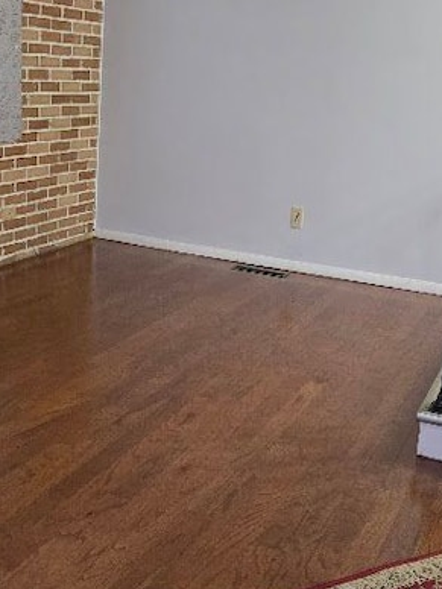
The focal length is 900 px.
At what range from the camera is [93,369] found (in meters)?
3.50

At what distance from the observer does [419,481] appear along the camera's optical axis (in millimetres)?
2782

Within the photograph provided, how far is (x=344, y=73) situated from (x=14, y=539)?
3.43 metres

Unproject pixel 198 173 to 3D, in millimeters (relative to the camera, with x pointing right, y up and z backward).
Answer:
(-137, 731, -5441)

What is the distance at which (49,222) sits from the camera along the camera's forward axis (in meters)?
5.36

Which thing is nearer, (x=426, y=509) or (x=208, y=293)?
(x=426, y=509)

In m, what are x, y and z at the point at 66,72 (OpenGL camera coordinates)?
(-0.90, 1.30, -5.26)

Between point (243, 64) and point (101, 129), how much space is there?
3.43 feet

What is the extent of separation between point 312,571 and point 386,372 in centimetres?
153

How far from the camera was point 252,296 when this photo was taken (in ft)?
15.3

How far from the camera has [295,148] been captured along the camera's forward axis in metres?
5.16

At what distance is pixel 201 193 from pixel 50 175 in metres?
0.90

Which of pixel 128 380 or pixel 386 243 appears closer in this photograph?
pixel 128 380

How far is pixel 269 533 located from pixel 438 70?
3126mm

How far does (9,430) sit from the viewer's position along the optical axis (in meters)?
2.95

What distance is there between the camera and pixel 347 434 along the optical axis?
3.07 meters

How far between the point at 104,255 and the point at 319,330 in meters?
1.67

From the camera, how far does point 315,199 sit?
17.0 feet

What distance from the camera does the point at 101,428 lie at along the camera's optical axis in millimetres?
2997

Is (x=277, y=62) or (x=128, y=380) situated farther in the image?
(x=277, y=62)

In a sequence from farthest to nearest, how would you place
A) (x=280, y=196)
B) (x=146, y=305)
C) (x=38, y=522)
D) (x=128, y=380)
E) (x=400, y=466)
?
(x=280, y=196) → (x=146, y=305) → (x=128, y=380) → (x=400, y=466) → (x=38, y=522)

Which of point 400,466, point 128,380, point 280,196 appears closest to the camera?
point 400,466

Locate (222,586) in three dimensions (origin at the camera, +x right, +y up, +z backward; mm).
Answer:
(4, -702, -2189)
